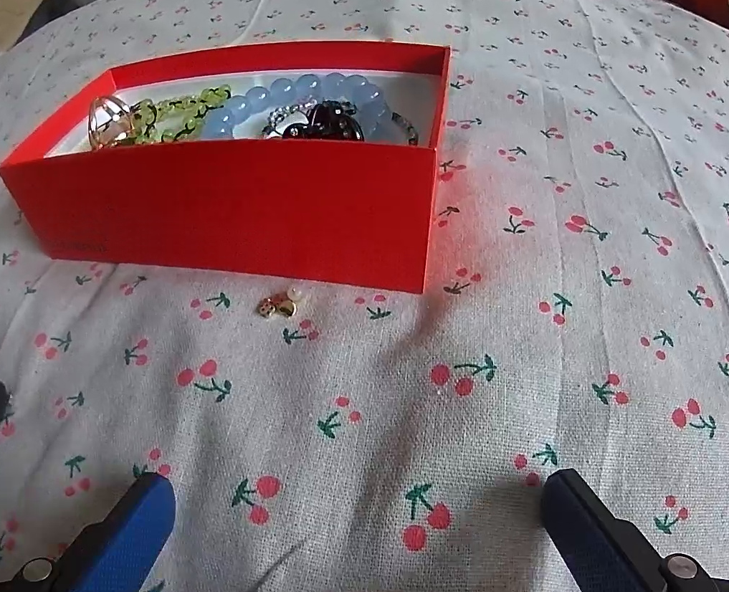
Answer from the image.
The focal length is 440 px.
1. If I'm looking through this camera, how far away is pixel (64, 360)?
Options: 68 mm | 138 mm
138 mm
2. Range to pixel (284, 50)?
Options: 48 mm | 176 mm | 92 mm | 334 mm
176 mm
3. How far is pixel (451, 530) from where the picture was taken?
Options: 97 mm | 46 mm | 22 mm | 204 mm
97 mm
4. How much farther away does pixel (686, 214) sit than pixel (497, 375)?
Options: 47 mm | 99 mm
47 mm
